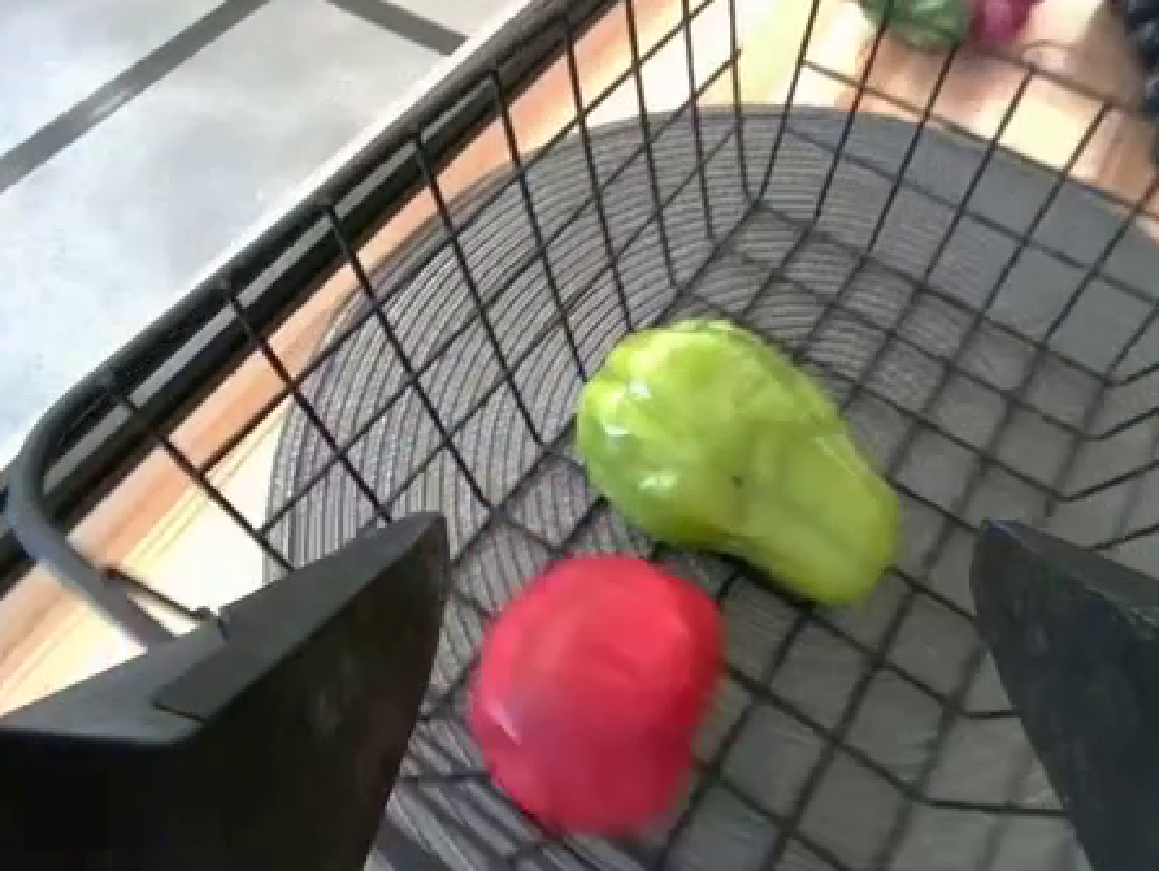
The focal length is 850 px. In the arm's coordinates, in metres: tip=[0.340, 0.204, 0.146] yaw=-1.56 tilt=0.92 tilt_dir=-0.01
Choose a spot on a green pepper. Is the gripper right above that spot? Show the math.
Green pepper: pixel (741, 464)
Going straight down, the gripper lands at: (686, 735)
Error right in the picture ≈ 0.017 m
Error up in the picture ≈ 0.071 m
Picture right, in the arm's axes = (cos(yaw), sin(yaw)) = (cos(-1.56), sin(-1.56)) = (0.011, -1.000)
Picture up, in the arm's axes = (-sin(yaw), cos(yaw)) = (1.000, 0.011)
Move = error right × picture right + error up × picture up = 0.017 × (0.011, -1.000) + 0.071 × (1.000, 0.011) = (0.071, -0.016) m
New position = tip + move = (0.340, 0.204) + (0.071, -0.016) = (0.411, 0.188) m
Distance to move = √(0.071² + (-0.016)²) = 0.073 m
Lined up (within 0.02 m)? 0.073 ≥ 0.02, so no
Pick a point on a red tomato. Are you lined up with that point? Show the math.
Red tomato: pixel (593, 679)
Going straight down, the gripper lands at: (686, 735)
Error right in the picture ≈ -0.022 m
Error up in the picture ≈ 0.009 m
Picture right, in the arm's axes = (cos(yaw), sin(yaw)) = (cos(-1.56), sin(-1.56)) = (0.011, -1.000)
Picture up, in the arm's axes = (-sin(yaw), cos(yaw)) = (1.000, 0.011)
Move = error right × picture right + error up × picture up = -0.022 × (0.011, -1.000) + 0.009 × (1.000, 0.011) = (0.009, 0.022) m
New position = tip + move = (0.340, 0.204) + (0.009, 0.022) = (0.349, 0.226) m
Distance to move = √(0.009² + 0.022²) = 0.024 m
Lined up (within 0.02 m)? 0.024 ≥ 0.02, so no
